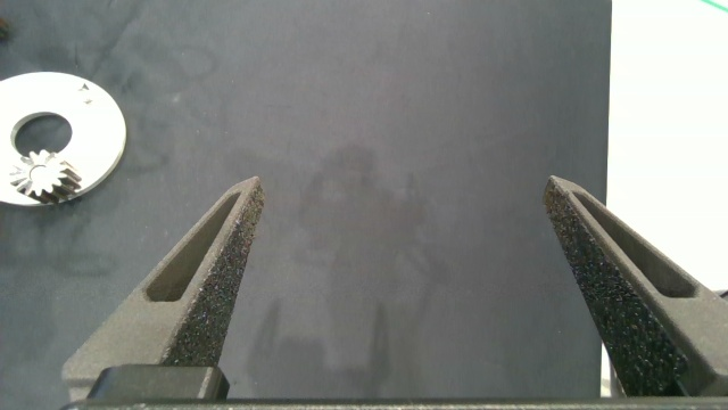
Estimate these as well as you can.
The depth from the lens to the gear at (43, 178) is 0.324 m.
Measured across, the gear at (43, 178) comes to 0.053 m.
